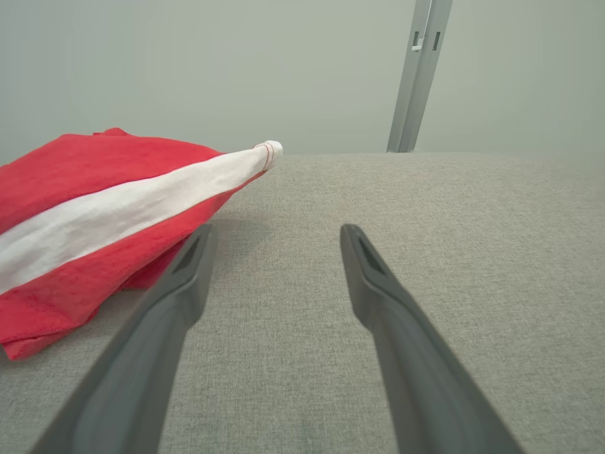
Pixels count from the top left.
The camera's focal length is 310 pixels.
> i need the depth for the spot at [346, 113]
Around 0.710 m.
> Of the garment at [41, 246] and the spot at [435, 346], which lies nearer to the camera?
The spot at [435, 346].
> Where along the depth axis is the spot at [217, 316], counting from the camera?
Around 0.213 m.
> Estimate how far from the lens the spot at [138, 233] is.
Around 0.176 m.
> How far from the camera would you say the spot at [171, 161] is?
Around 0.200 m.
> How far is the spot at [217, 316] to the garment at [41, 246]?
Around 0.116 m.
